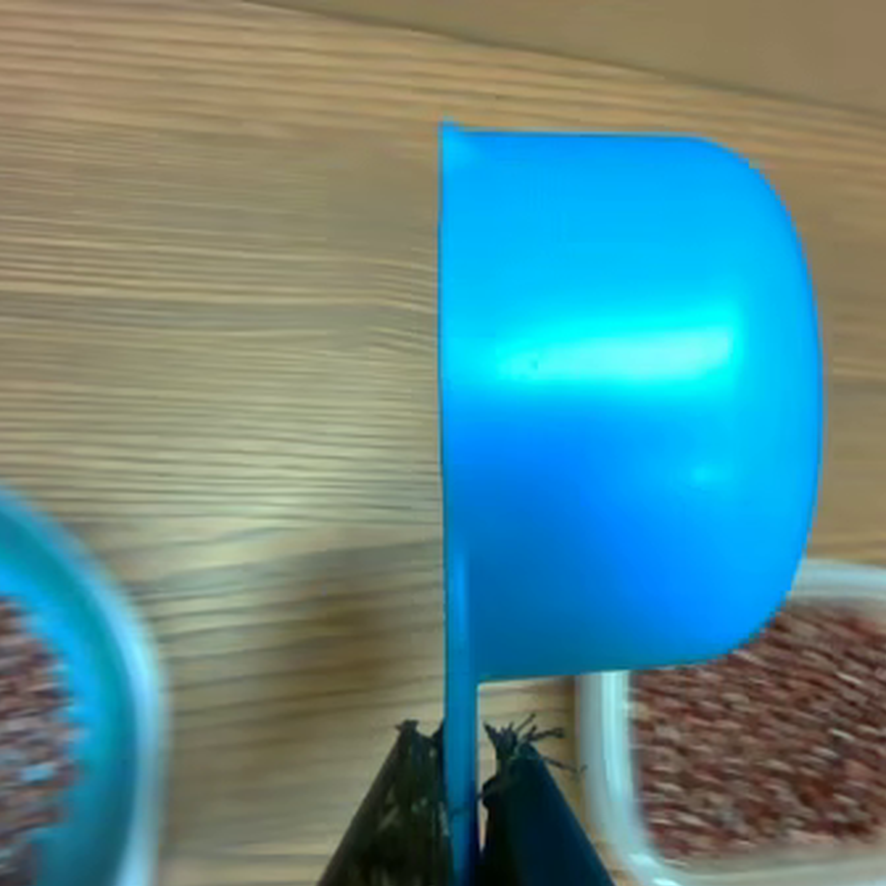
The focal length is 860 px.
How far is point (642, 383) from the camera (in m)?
0.09
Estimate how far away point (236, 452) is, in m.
0.35
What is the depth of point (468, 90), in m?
0.42
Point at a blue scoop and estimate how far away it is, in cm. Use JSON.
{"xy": [628, 325], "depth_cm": 8.9}
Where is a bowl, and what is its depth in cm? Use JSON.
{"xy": [831, 874], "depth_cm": 29.7}
